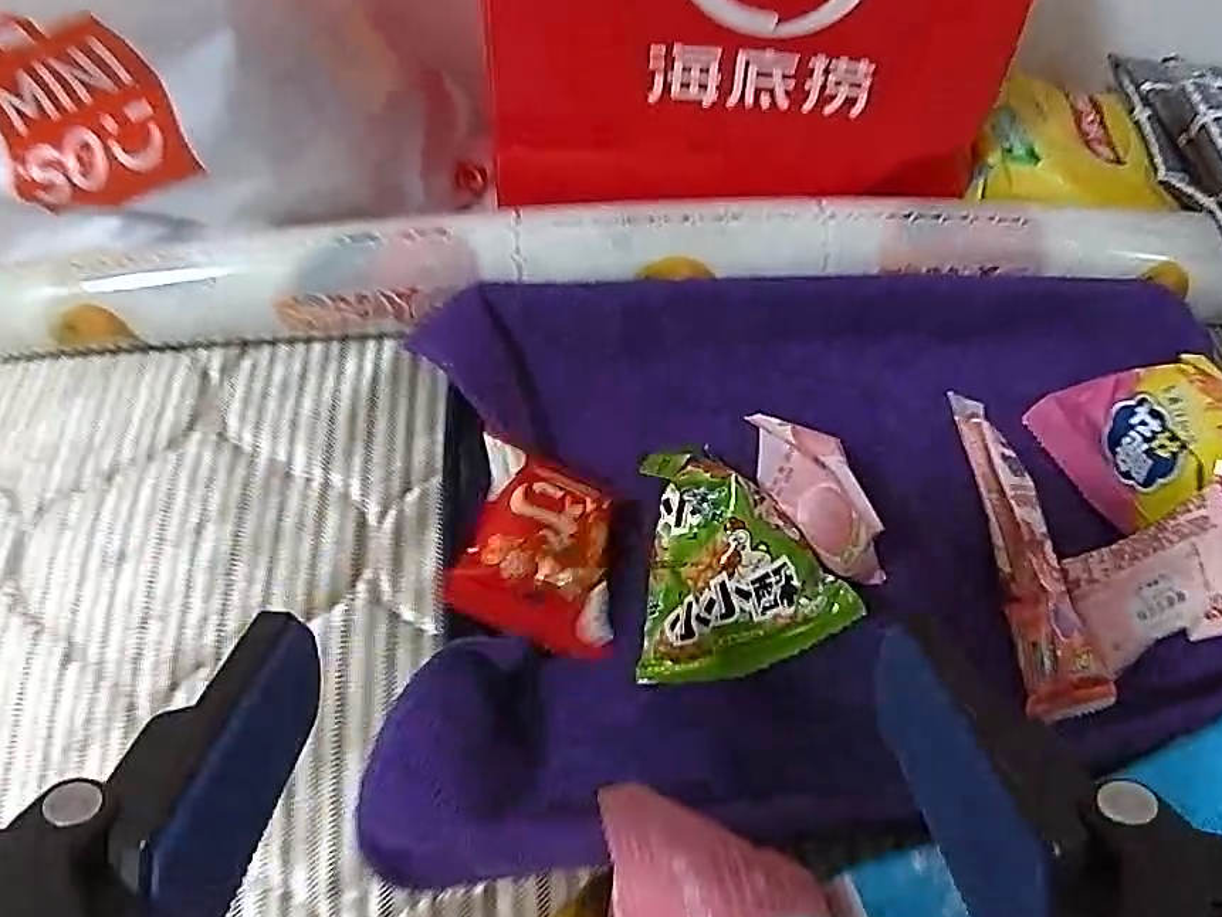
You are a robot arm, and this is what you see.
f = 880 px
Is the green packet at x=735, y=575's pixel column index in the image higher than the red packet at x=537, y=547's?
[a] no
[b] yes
[b]
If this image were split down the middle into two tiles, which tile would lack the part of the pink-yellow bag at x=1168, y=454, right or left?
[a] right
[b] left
[b]
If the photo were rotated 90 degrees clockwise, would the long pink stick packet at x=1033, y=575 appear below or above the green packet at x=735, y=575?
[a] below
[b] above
[a]
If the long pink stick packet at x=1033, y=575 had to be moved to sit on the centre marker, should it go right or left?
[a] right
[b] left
[b]
